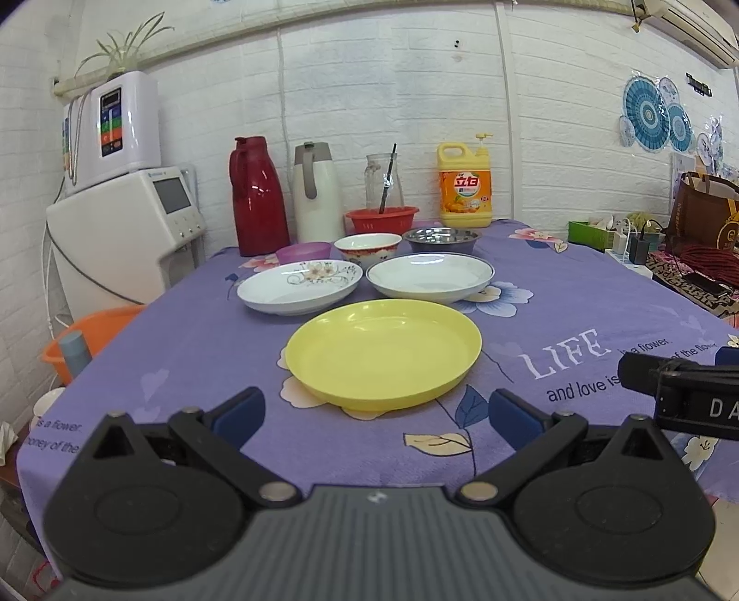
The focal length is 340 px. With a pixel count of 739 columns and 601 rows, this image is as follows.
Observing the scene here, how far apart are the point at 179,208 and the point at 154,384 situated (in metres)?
0.658

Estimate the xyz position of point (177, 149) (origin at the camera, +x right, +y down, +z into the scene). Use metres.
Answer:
(-0.614, -0.476, 0.825)

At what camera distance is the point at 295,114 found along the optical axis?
84.2 centimetres

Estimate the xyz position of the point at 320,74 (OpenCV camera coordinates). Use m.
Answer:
(-0.172, -0.659, 0.803)

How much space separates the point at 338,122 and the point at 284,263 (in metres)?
0.538

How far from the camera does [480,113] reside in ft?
2.906

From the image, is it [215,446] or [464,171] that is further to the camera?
[464,171]

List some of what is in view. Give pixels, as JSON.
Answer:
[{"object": "glass jug", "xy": [384, 183]}]

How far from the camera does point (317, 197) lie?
0.790m

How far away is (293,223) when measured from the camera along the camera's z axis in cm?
91.1

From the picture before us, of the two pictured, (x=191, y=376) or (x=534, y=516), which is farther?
(x=191, y=376)

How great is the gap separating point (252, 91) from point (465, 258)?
790 mm

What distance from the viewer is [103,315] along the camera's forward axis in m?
0.709

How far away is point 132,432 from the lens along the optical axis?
0.068 m

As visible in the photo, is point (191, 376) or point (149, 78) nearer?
point (191, 376)

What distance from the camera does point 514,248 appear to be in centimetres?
66.2

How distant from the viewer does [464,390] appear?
269mm

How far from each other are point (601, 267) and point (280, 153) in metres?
0.849
